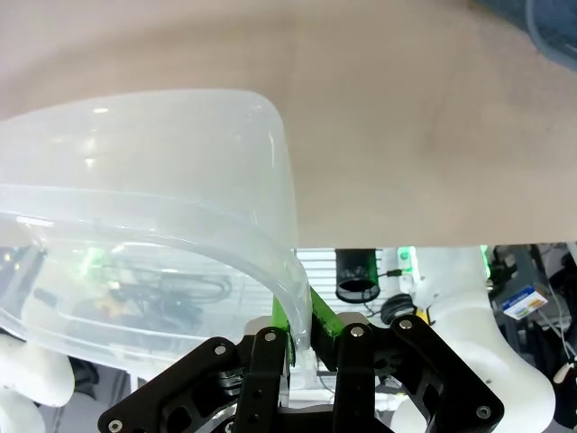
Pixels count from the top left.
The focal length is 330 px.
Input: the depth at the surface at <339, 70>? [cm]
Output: 25.0 cm
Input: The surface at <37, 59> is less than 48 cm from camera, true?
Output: yes
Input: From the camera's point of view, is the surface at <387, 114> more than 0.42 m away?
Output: no
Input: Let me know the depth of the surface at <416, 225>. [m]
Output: 0.368 m
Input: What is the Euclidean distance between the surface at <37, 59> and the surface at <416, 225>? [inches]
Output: 18.3 in
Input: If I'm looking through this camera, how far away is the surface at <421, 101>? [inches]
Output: 10.2 in
